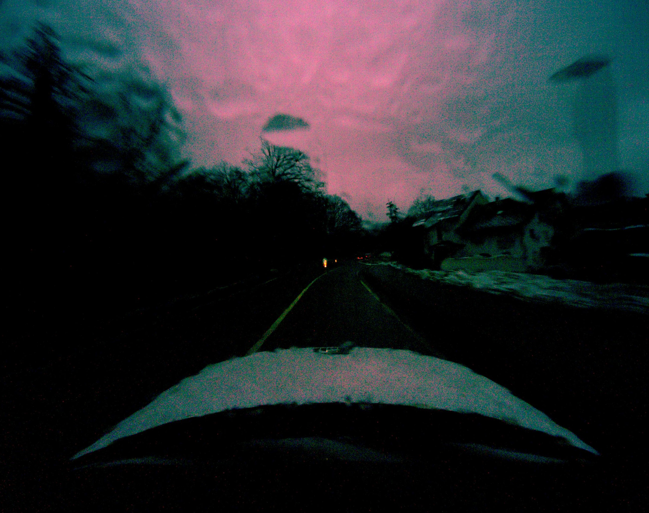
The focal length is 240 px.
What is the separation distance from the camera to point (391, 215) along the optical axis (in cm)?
5924

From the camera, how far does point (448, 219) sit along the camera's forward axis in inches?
1368

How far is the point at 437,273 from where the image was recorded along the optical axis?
50.9 ft

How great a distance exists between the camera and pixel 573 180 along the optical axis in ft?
16.3

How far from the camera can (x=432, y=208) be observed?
40.8 metres

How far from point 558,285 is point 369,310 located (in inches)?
263

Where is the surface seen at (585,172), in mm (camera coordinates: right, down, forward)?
(5090, -1610, 4824)

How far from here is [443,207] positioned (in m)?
39.3

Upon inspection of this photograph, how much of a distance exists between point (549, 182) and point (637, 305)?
343 cm

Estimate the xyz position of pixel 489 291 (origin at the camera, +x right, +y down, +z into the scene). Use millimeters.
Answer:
(5431, 1208, 8239)

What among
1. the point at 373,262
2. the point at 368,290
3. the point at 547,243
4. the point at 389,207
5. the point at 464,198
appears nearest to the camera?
the point at 368,290

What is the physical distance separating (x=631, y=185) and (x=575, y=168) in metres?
0.92

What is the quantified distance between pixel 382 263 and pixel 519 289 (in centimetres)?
3671

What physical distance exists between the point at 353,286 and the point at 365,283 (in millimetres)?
1822

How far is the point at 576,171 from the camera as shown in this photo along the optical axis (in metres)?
4.84

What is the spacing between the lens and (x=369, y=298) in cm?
852

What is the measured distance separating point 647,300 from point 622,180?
299 cm

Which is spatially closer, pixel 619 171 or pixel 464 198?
pixel 619 171

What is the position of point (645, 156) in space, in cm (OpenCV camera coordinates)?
(569, -175, 436)

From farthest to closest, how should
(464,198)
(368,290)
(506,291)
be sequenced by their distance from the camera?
(464,198)
(368,290)
(506,291)

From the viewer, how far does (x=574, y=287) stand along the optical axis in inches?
304

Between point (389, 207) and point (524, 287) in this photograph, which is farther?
point (389, 207)

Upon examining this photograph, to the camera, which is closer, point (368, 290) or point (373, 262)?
point (368, 290)
